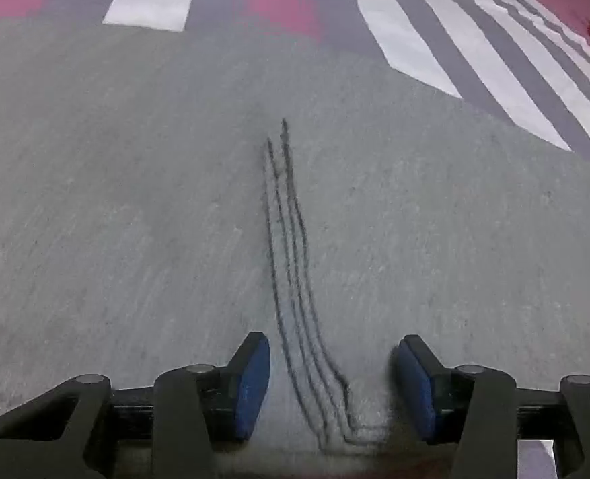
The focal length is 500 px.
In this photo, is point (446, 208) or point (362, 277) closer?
point (362, 277)

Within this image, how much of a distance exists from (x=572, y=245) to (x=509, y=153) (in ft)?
0.231

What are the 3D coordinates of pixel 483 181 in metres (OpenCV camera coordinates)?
(0.096, -0.030, 0.244)

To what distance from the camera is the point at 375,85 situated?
0.272 meters

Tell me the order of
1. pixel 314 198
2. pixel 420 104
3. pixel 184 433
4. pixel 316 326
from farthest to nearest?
pixel 420 104
pixel 314 198
pixel 316 326
pixel 184 433

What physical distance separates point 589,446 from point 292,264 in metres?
0.119

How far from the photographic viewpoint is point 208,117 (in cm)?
21.7

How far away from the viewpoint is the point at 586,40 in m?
0.712

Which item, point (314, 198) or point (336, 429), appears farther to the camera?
point (314, 198)

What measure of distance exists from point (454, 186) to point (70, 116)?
18.0 centimetres

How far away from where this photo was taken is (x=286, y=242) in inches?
7.02

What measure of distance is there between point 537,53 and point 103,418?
57.6 centimetres

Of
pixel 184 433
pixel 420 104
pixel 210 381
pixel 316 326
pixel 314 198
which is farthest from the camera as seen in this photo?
pixel 420 104

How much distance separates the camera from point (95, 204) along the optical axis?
17.1cm

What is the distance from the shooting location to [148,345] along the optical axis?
13.4 centimetres

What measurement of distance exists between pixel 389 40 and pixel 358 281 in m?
0.266

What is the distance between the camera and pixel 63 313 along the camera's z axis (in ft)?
0.447

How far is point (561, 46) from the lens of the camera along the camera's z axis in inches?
22.85

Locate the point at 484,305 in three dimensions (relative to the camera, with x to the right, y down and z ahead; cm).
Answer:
(7.1, 2.6, 18.1)

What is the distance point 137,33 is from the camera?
0.825ft

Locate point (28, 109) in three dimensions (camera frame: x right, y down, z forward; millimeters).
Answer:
(-119, -56, 196)

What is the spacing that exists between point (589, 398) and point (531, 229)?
16.2 centimetres

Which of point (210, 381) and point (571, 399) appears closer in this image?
point (571, 399)
